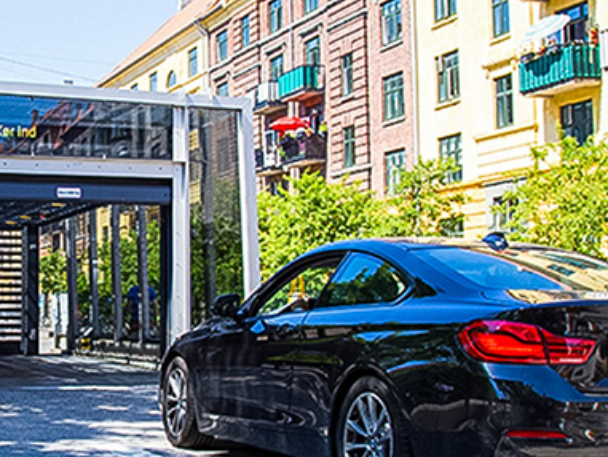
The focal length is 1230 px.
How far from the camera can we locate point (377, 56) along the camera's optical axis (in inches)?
1726

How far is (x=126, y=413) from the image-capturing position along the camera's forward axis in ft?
40.7

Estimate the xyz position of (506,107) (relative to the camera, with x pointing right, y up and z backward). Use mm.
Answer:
(5975, 3540, -36676)

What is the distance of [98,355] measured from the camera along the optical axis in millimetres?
28119

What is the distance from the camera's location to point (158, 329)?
2059 centimetres

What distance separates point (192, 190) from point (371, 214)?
46.0ft

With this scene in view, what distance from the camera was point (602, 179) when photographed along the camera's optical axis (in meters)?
21.5

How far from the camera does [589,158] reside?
74.9ft

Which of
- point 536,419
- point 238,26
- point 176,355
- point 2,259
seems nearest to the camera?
point 536,419

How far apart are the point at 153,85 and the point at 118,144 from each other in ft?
162

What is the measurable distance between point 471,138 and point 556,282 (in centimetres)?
3211

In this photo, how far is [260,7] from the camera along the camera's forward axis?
53701 millimetres

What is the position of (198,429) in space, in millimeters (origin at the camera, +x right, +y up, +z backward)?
(-734, -1396, -8509)

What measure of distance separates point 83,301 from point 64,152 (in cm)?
1234

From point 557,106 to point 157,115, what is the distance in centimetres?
1903

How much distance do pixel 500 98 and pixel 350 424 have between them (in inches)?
1236

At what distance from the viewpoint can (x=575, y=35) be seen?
110 ft

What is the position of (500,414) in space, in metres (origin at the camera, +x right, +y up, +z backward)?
(0.89, -0.84, -5.53)

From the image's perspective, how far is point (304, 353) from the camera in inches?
276

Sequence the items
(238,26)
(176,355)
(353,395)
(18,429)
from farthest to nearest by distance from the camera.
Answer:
(238,26) > (18,429) > (176,355) > (353,395)

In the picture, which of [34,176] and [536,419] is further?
[34,176]

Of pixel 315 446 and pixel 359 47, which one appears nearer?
pixel 315 446

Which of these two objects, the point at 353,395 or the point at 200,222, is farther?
the point at 200,222
